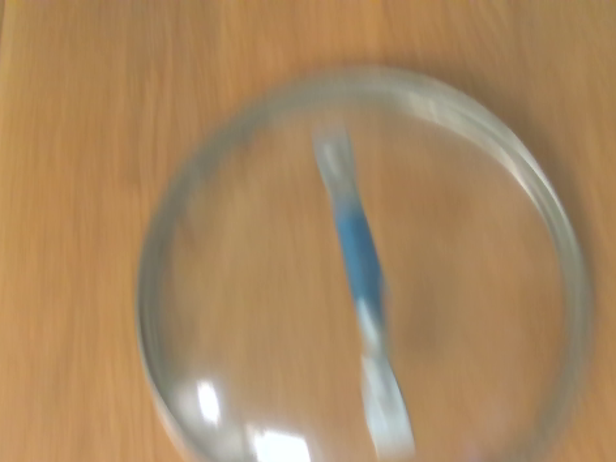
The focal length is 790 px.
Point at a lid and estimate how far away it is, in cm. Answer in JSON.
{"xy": [445, 296], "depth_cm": 29.7}
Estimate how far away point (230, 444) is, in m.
0.289
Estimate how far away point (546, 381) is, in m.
0.290
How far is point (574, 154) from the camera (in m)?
0.305
